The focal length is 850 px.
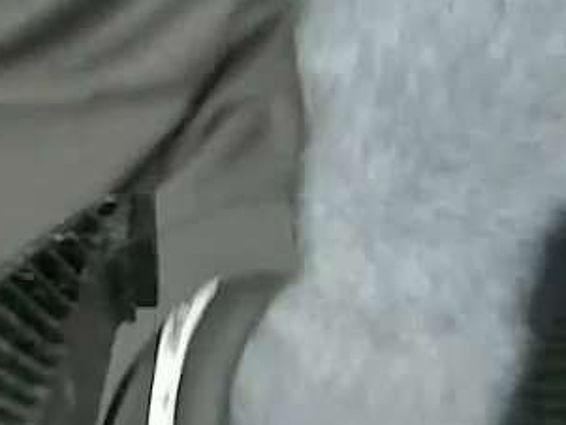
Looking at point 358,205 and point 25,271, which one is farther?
point 358,205

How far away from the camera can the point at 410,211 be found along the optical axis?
9.90 inches

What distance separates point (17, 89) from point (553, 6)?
0.153 metres

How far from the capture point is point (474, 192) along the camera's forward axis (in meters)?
0.255

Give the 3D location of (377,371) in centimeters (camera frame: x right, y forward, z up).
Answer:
(2.6, 25.7, -4.5)

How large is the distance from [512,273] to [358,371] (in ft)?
0.173

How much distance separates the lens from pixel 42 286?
0.108 meters

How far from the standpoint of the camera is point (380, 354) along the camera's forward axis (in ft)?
0.840

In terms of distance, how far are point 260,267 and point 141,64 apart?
2.61 inches

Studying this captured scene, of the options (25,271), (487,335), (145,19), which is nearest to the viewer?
(25,271)

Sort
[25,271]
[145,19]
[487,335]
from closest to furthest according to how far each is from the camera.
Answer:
[25,271] < [145,19] < [487,335]

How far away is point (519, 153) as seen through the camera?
0.839ft

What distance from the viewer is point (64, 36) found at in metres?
0.224

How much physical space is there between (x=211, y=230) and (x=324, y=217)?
0.032 m

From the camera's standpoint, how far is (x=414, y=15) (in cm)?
24.2

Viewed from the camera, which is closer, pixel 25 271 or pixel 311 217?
pixel 25 271

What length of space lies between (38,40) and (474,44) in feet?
0.402

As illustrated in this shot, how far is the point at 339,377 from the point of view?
0.255 m

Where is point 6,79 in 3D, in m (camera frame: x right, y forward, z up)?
(-0.075, 0.223, 0.036)

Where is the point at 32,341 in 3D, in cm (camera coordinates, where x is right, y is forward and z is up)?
(-2.9, 10.0, -1.5)

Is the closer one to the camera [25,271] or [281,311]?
[25,271]

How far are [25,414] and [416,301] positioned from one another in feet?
0.583

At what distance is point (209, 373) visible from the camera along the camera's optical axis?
0.246m
